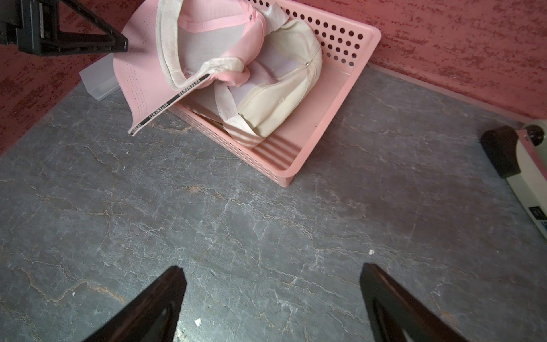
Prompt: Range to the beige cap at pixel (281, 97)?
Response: about 0.268 m

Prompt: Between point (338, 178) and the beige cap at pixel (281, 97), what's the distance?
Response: about 0.140 m

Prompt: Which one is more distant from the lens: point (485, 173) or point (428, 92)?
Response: point (428, 92)

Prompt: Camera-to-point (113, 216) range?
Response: about 0.312 m

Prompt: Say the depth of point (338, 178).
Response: about 0.293 m

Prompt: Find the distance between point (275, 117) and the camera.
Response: about 0.282 m

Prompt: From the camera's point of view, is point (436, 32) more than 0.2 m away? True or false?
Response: true

